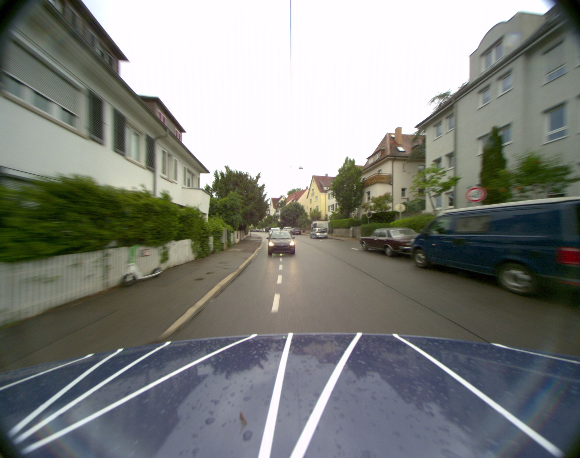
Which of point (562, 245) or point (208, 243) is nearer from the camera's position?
point (562, 245)

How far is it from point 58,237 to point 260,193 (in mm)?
20628

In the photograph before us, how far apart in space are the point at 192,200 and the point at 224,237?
3.30 metres

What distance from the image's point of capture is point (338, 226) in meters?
29.4

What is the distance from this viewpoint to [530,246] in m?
4.04

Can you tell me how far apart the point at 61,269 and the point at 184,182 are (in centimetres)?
1075

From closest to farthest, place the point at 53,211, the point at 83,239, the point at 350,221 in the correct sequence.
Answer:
the point at 53,211 → the point at 83,239 → the point at 350,221

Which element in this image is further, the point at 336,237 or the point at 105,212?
the point at 336,237

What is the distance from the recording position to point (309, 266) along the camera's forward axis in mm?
9158

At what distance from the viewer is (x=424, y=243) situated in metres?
7.03

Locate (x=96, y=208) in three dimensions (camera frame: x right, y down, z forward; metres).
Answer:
(-4.28, -0.49, 4.47)

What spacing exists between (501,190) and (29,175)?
48.2 ft

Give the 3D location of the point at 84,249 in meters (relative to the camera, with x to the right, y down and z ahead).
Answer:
(-4.35, 0.39, 4.29)

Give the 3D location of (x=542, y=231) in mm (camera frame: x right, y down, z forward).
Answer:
(4814, 4, 3899)

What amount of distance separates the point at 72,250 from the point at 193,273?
11.8ft

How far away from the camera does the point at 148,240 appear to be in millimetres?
6251

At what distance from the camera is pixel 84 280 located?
445 centimetres

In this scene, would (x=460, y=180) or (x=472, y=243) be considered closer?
(x=472, y=243)

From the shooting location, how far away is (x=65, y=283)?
4046 millimetres

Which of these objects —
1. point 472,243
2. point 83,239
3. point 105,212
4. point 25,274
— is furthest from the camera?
point 472,243

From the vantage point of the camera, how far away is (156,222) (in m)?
6.55

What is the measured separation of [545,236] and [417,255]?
375 cm

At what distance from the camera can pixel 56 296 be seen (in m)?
3.90
